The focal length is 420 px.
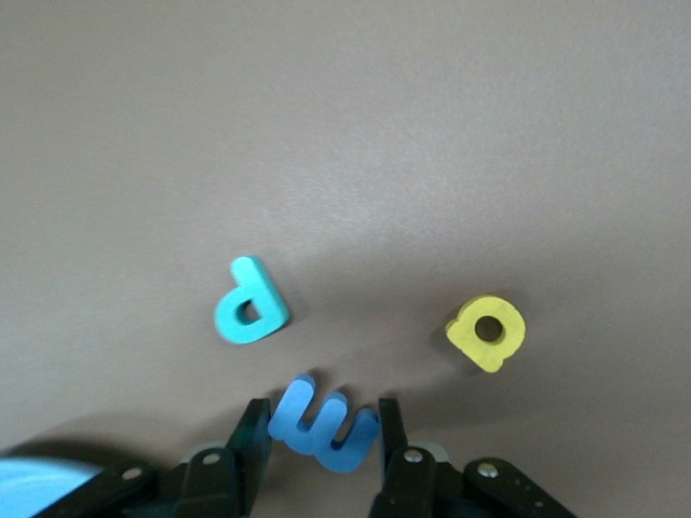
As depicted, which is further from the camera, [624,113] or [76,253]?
[76,253]

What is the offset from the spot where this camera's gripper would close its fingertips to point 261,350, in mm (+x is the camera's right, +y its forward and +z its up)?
(-25, 6, 27)

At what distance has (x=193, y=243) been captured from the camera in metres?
0.171

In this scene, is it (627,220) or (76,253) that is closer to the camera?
(627,220)

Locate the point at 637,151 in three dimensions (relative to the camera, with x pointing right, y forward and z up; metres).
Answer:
(0.107, 0.154, 0.042)

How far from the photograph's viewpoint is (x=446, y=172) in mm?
161

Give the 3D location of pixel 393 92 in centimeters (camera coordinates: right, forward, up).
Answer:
(1.7, 16.1, 6.6)

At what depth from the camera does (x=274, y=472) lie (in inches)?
6.79

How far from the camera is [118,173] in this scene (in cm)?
17.3

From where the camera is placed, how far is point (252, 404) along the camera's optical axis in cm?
15.4

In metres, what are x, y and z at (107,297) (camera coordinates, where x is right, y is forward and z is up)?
(-0.102, 0.176, -0.014)

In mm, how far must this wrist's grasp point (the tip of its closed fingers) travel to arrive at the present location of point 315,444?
11

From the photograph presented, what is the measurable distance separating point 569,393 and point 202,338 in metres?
0.147

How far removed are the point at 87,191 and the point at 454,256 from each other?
15.3 cm

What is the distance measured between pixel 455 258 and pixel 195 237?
0.104 m

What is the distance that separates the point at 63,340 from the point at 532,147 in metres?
0.208

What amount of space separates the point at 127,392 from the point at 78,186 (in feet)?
0.294

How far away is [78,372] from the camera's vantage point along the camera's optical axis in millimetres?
178

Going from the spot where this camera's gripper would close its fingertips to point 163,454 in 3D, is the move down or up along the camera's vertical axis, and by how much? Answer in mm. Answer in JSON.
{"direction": "down", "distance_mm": 19}

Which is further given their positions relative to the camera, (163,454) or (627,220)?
(163,454)

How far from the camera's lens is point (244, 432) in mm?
134

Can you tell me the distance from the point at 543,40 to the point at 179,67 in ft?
0.466

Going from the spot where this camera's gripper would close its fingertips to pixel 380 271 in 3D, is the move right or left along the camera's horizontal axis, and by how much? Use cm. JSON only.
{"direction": "right", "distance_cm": 2.3}

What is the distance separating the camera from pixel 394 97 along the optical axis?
0.161 metres

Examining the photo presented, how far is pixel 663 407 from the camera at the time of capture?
0.515ft
